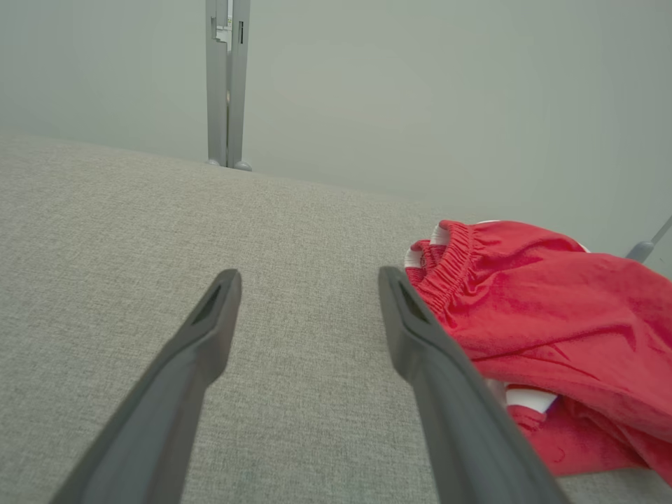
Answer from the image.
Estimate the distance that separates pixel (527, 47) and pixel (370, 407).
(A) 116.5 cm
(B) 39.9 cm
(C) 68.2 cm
C
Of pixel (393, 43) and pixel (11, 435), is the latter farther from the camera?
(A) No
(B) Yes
A
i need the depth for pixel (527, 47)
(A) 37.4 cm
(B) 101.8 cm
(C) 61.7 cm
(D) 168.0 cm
C
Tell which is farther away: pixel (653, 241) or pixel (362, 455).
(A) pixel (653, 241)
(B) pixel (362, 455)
A
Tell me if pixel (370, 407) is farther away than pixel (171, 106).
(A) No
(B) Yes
A
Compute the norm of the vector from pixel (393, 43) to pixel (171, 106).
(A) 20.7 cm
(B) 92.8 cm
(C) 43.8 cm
C
